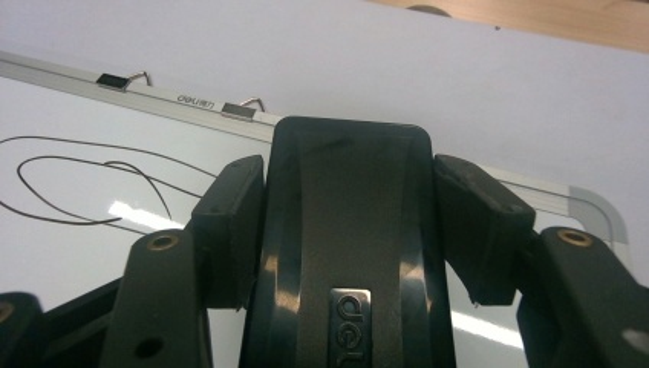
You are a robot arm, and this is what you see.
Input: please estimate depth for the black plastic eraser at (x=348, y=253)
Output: about 0.080 meters
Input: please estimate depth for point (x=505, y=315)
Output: about 0.140 meters
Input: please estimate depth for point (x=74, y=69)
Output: about 0.199 meters
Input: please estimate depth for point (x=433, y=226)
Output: about 0.086 meters
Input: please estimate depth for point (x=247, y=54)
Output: about 0.225 meters
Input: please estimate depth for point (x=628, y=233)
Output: about 0.168 meters
